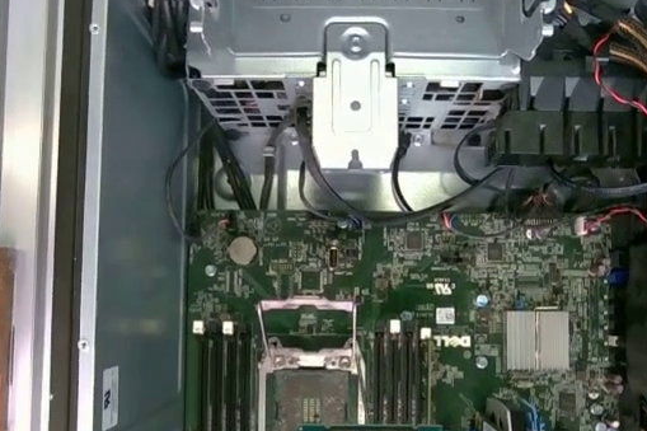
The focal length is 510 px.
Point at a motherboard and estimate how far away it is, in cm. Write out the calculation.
Position in the image: (326, 322)
Edge pixels: (185, 373), (619, 381)
Size in pixels = sqrt((619 - 185)**2 + (381 - 373)**2) = 434 px
Physical size ~ 30.5 cm
Distance from the camera = focal length * physical size / size in pixels = 510 * 30.5 / 434 = 35.8 cm
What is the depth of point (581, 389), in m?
0.358
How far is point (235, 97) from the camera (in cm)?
31.8
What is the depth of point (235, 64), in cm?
28.8
